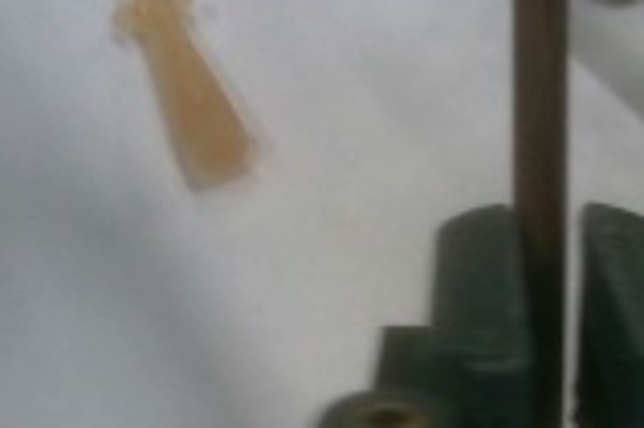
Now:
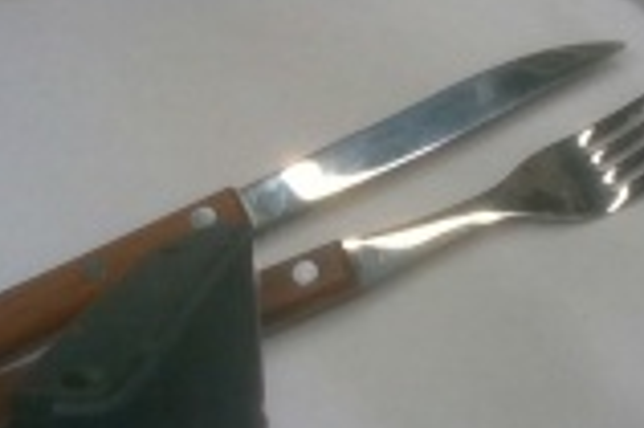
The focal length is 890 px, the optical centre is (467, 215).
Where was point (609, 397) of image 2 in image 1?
out of view
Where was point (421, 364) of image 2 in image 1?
out of view
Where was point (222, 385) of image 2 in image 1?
on the gripper
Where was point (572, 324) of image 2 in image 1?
out of view
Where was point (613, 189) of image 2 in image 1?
out of view
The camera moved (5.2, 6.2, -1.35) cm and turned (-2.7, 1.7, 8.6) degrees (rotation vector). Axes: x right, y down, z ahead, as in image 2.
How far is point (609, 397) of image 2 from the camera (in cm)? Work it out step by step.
Same point in image 1: out of view, so can't triangulate
Depth: about 19.1 cm
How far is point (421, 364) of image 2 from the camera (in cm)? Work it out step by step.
Same point in image 1: out of view, so can't triangulate
Depth: about 19.8 cm
